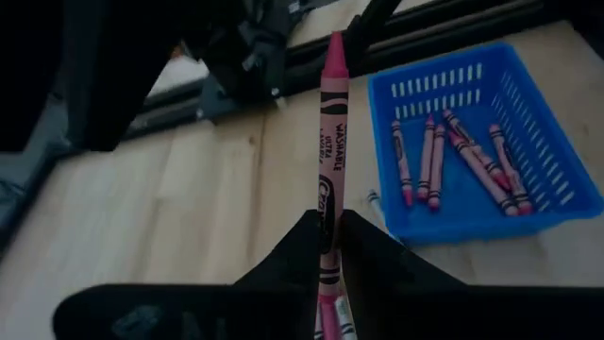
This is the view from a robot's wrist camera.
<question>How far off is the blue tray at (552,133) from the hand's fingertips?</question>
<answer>0.174m.</answer>
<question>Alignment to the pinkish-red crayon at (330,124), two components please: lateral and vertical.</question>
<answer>Left by 0.002m; up by 0.038m.</answer>
